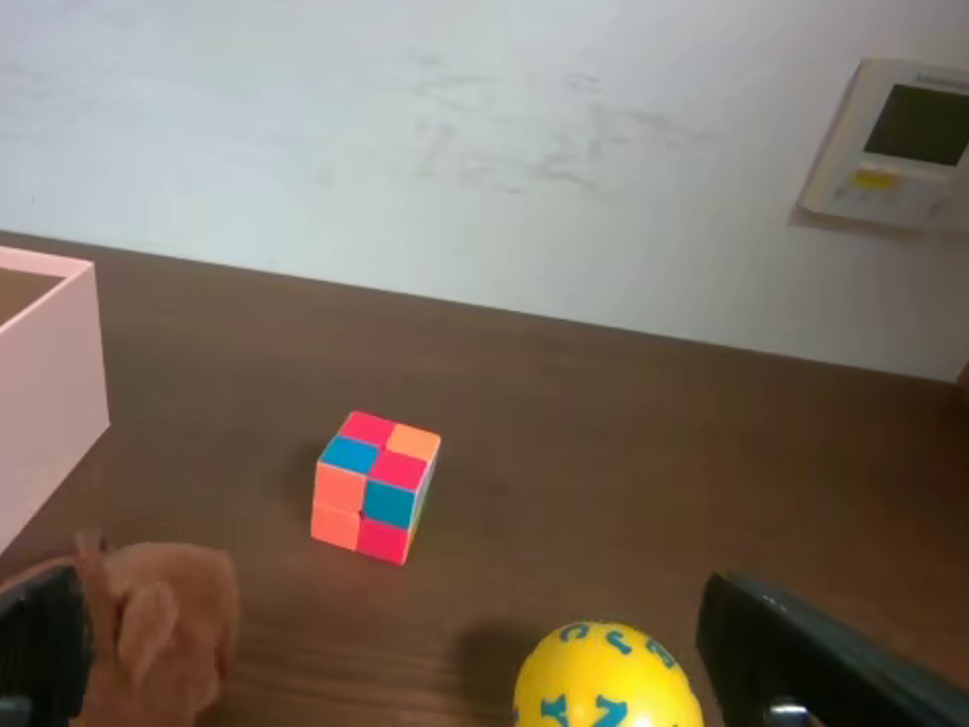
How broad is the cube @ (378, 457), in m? About 0.051 meters.
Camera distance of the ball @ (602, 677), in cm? About 21.5 centimeters.
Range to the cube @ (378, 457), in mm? About 318 millimeters.
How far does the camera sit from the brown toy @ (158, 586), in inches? About 8.7 inches.
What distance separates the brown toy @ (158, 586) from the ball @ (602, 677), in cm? About 15.1 centimeters.
